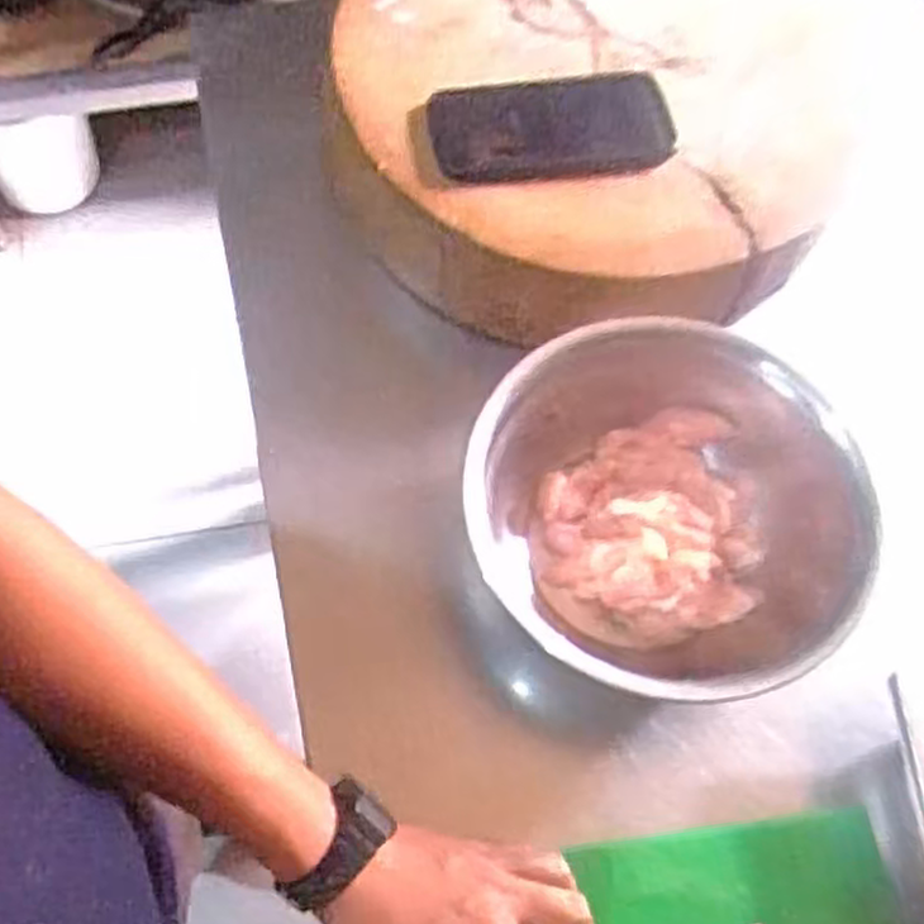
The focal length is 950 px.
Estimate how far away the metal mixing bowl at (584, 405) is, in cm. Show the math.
Edge pixels: (462, 510), (881, 513)
Actual span parallel to the image plane ~ 25.8 cm
Apparent span = sqrt((881 - 462)**2 + (513 - 510)**2) = 419 px
Distance = focal length * actual span / apparent span = 950 * 25.8 / 419 = 58.5 cm
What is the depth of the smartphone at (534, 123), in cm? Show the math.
Edge pixels: (427, 144), (672, 118)
Actual span parallel to the image plane ~ 17.0 cm
Apparent span = sqrt((672 - 427)**2 + (144 - 118)**2) = 246 px
Distance = focal length * actual span / apparent span = 950 * 17.0 / 246 = 65.7 cm
